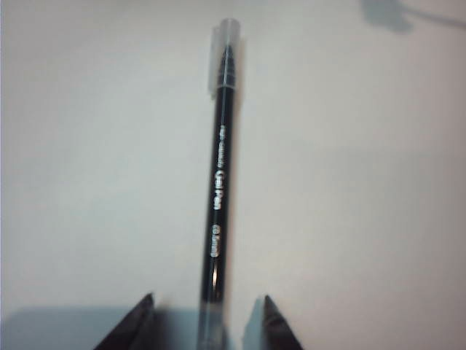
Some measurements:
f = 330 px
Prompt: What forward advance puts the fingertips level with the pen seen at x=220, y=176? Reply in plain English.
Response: Along the gripper's pointing direction, the pen seen at x=220, y=176 lies ahead of the fingertips by 4.3 centimetres.

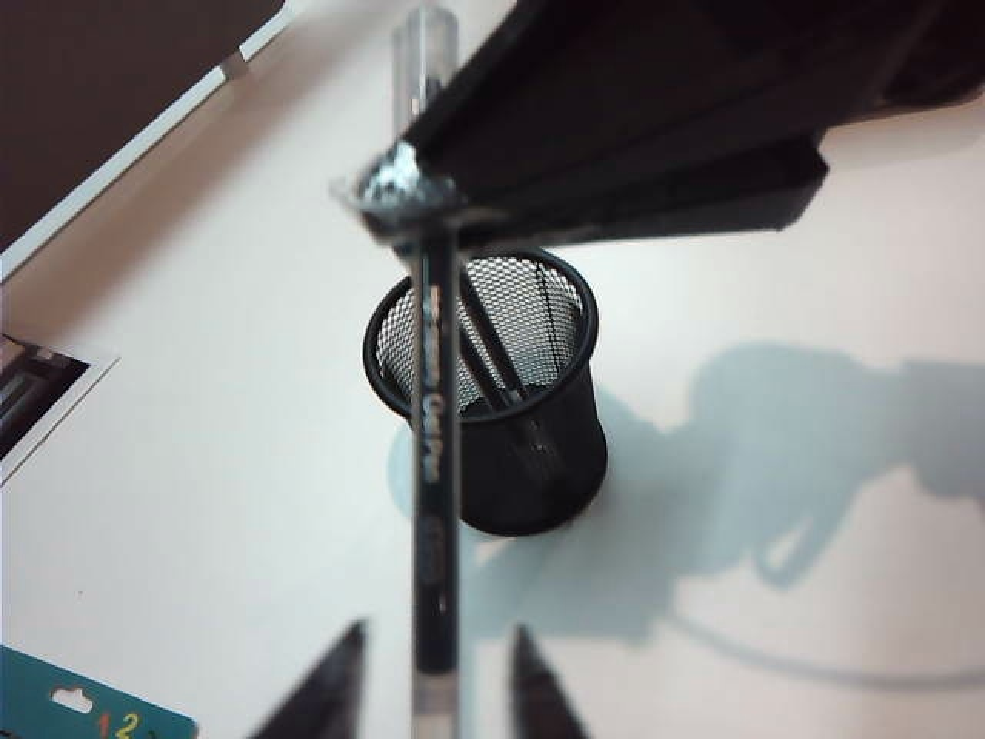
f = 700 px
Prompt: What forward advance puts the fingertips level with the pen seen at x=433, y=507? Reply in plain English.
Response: Along the gripper's pointing direction, the pen seen at x=433, y=507 lies ahead of the fingertips by 2.9 centimetres.

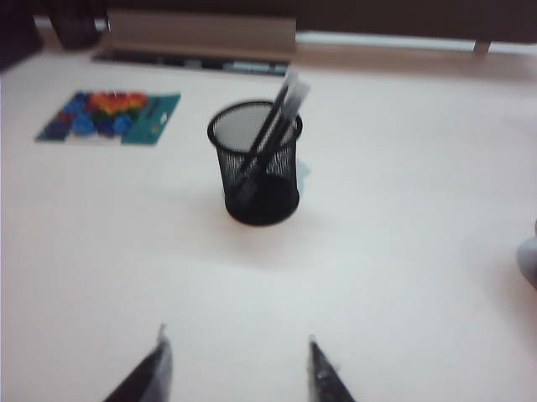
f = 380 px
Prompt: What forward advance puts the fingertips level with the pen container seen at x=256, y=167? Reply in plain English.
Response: Along the gripper's pointing direction, the pen container seen at x=256, y=167 lies ahead of the fingertips by 25.1 centimetres.

